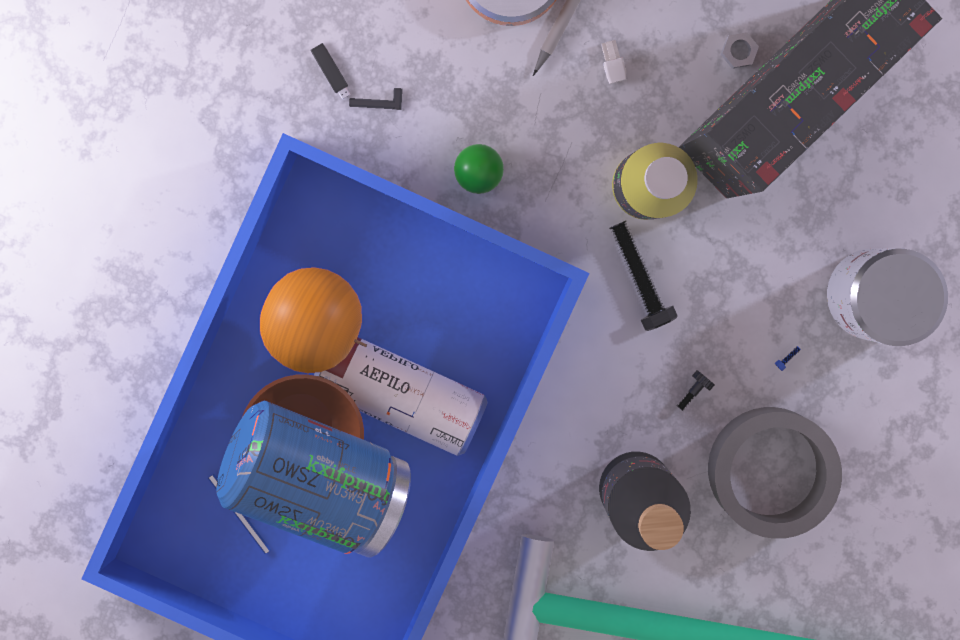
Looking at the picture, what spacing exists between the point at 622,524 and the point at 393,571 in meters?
0.24

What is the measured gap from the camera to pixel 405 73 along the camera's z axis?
62.73 inches

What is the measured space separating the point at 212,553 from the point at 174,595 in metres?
0.05

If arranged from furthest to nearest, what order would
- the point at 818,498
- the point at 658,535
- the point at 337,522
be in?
1. the point at 818,498
2. the point at 337,522
3. the point at 658,535

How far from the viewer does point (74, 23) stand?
1592 millimetres

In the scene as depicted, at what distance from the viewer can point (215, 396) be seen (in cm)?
160.0

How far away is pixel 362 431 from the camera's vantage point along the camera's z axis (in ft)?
5.07

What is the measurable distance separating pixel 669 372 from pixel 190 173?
420mm

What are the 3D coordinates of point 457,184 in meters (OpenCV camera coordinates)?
(-0.018, -0.110, 1.597)

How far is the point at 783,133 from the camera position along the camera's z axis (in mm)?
1387

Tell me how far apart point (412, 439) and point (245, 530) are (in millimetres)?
155

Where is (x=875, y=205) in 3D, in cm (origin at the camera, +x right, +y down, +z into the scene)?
(32.0, -9.3, 159.7)

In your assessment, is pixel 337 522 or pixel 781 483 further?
pixel 781 483

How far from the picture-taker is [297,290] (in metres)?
1.48

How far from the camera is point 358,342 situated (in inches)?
59.47

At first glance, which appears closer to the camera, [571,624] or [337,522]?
[337,522]

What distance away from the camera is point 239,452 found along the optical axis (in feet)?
4.83
